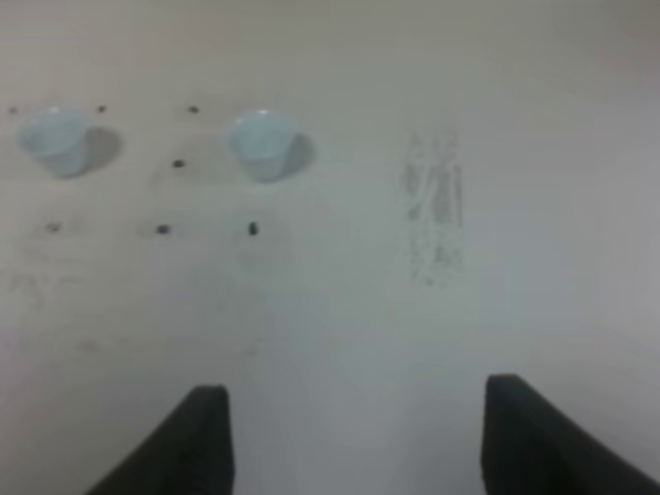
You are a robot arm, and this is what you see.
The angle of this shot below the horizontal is 51 degrees.
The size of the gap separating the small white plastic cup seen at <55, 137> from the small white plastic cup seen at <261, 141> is 11.2 centimetres.
